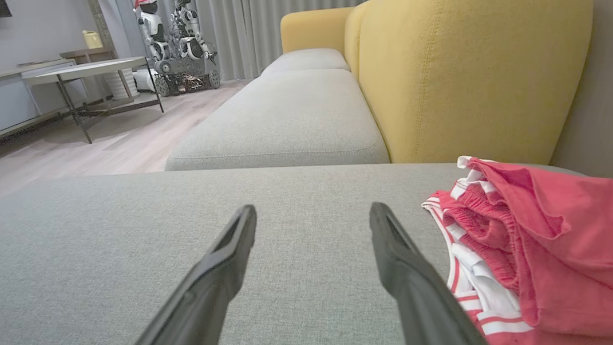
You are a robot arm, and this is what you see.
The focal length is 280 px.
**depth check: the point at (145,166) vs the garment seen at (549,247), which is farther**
point at (145,166)

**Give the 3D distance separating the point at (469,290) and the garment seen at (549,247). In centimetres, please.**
7.4

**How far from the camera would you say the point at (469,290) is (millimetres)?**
229

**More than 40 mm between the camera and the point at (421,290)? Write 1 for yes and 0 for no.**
1

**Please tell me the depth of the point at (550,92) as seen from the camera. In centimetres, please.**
49.6

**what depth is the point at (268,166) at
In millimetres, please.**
664

